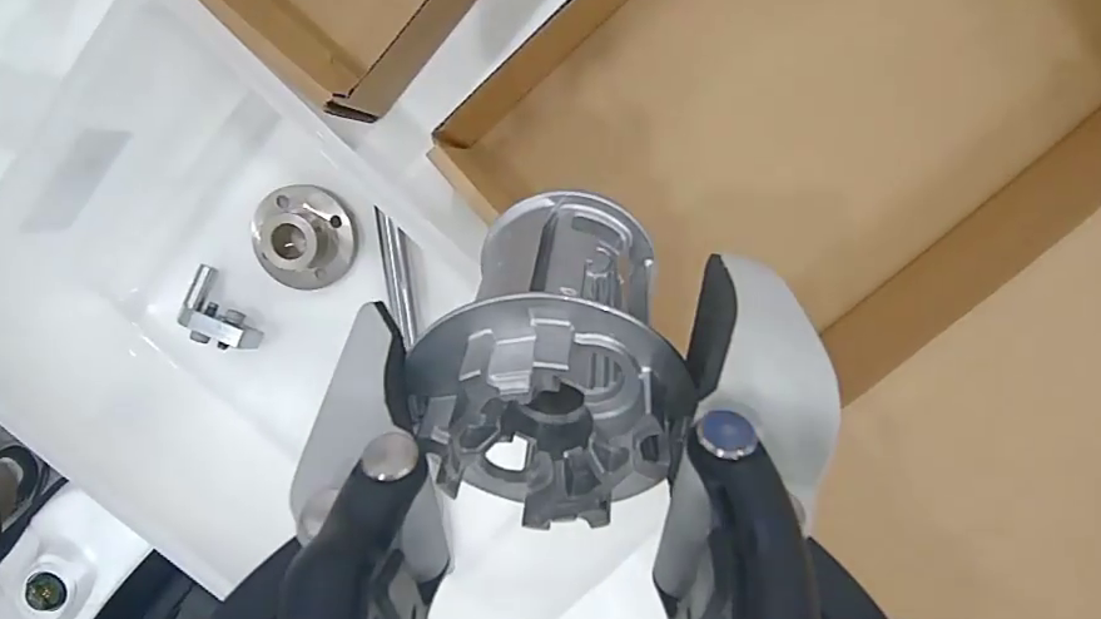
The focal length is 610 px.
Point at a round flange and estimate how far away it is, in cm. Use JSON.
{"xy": [301, 239], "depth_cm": 32.5}
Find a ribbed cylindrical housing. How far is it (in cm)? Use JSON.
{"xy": [564, 366], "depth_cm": 10.3}
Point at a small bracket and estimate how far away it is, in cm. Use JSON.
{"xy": [211, 318], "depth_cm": 32.3}
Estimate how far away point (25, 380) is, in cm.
27.5
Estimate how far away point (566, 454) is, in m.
0.111
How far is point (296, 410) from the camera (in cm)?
35.0
